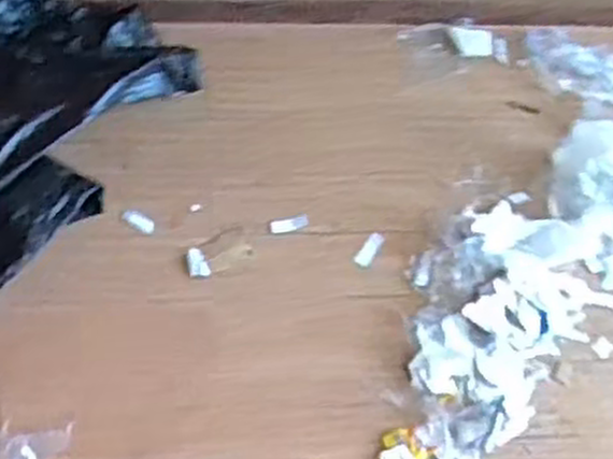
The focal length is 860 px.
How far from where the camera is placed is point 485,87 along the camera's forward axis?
1872 mm

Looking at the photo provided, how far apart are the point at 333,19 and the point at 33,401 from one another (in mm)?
1102

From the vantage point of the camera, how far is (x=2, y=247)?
58.86 inches

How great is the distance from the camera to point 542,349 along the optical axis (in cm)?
161.9

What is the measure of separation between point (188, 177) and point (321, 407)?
24.68 inches

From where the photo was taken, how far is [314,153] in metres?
1.940

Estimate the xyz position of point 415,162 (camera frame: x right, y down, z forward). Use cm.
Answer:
(23.4, -14.5, 189.0)

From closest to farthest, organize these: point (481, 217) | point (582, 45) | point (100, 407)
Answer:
point (100, 407), point (481, 217), point (582, 45)

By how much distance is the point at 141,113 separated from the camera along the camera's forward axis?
6.097ft

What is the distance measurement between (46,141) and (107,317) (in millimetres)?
342

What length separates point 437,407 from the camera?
153.7 centimetres

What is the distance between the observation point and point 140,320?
154.5cm

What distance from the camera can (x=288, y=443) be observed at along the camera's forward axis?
1.497m

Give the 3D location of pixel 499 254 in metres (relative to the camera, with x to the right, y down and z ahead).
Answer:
(0.361, 0.046, 1.663)

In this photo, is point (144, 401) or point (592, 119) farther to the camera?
point (592, 119)

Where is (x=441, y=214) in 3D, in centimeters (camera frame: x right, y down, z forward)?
(26.8, -3.1, 175.6)

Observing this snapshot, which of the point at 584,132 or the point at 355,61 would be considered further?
the point at 355,61

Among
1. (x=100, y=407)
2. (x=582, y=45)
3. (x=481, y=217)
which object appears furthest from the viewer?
(x=582, y=45)

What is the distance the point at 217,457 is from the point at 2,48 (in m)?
0.904

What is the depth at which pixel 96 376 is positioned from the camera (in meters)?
1.492

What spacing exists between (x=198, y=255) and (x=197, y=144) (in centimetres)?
38.3

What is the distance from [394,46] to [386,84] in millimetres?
85

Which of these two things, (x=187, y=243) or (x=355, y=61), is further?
(x=355, y=61)
